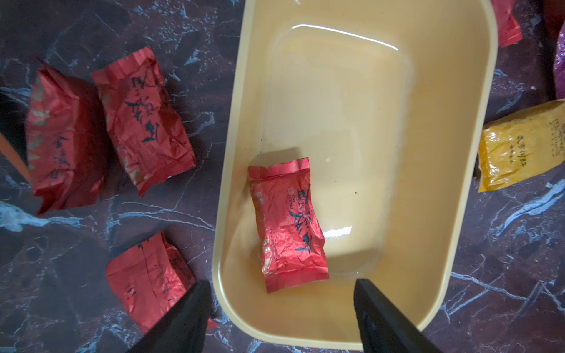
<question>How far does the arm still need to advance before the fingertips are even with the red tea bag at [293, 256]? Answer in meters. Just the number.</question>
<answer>0.051</answer>
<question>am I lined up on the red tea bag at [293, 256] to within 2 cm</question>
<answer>No</answer>
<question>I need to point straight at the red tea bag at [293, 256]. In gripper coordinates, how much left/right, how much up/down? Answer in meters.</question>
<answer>right: 0.009, down: 0.037</answer>
